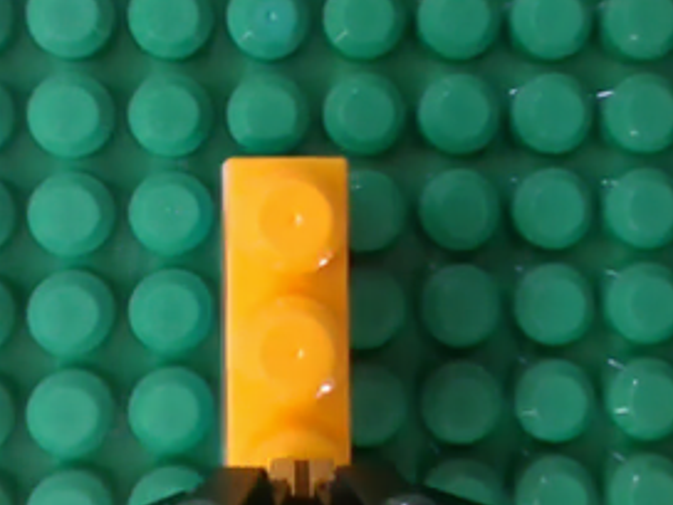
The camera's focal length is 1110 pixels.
How far does the spot at pixel (80,479) lie from the point of view of this shot? Answer: 14.1 inches
From the camera's point of view, is the spot at pixel (315,330) or the spot at pixel (555,479) farther away? Answer: the spot at pixel (555,479)
Is the separation between the spot at pixel (518,125) and the camera under 25 inches? Answer: yes
